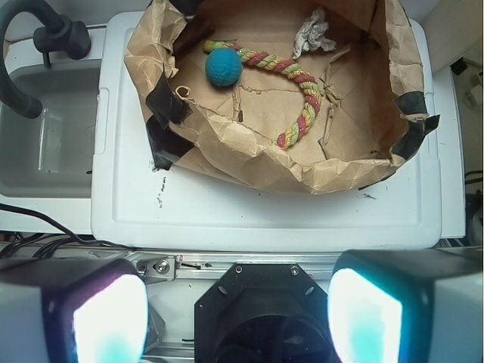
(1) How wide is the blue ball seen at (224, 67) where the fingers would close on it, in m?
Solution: I'd estimate 0.042 metres.
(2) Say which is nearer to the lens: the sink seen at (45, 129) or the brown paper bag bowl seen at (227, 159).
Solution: The brown paper bag bowl is closer to the camera.
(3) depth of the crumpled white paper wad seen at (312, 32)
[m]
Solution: Roughly 0.274 metres from the viewpoint.
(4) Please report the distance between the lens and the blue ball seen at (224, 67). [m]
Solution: It's roughly 0.276 metres from the lens.
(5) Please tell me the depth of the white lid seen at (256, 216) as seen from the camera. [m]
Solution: Around 0.286 metres.
